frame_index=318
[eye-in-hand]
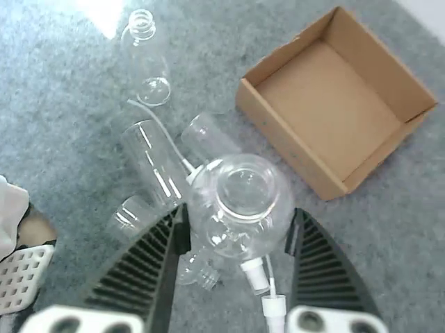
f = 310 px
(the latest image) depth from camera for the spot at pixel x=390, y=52 34.6 cm.
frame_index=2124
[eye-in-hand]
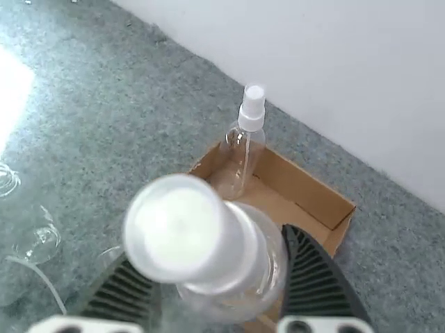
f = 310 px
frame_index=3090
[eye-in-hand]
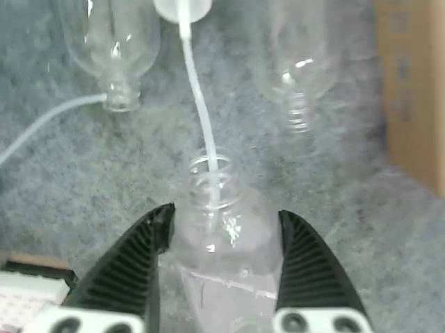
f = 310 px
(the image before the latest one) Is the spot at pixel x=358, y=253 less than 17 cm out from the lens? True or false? False.
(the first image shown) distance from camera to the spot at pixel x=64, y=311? 7.4 cm.
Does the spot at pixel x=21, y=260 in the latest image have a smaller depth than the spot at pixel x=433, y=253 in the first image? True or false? True.
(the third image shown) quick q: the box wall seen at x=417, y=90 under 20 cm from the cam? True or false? True.
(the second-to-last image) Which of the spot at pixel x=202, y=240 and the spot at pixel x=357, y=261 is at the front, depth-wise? The spot at pixel x=202, y=240.
